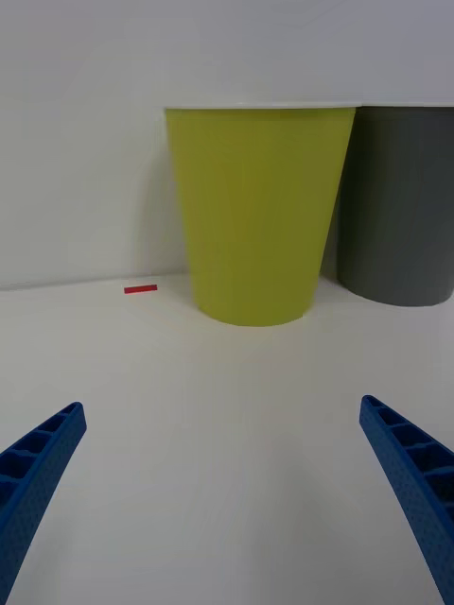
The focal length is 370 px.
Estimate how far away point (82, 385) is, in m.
0.352
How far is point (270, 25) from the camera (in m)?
0.435
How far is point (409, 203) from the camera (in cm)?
40.7
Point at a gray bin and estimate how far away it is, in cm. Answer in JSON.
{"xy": [396, 217], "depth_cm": 42.2}
